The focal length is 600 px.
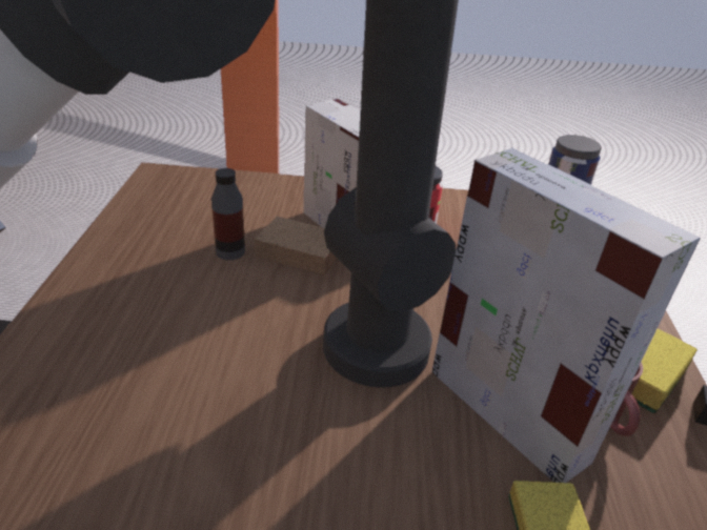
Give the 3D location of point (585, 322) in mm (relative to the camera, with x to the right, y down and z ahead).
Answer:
(205, 51, 545)

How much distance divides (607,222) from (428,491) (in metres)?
0.320

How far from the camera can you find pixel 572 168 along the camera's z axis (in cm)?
103.7

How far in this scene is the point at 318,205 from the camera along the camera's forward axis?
1.007 m

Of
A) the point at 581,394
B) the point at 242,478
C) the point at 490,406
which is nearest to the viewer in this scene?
the point at 581,394

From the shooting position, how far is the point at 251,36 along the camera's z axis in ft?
0.966

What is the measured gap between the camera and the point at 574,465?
62.8cm

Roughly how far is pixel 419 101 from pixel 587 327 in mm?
252

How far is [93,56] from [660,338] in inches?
29.35

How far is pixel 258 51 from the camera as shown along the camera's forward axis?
109.25 inches

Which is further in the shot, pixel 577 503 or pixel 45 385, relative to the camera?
pixel 45 385

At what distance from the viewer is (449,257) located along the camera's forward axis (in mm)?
668

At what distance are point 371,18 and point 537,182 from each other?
0.685 ft

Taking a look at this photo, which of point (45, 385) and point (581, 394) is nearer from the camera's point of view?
point (581, 394)

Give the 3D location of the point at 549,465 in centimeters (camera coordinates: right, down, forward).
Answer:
(20.4, 21.0, 64.0)

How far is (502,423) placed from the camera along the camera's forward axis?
0.681 m

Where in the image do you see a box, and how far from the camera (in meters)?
(552, 306), 0.569 meters

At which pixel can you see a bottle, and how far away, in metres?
(227, 216), 0.880 metres

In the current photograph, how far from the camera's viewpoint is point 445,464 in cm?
65.1
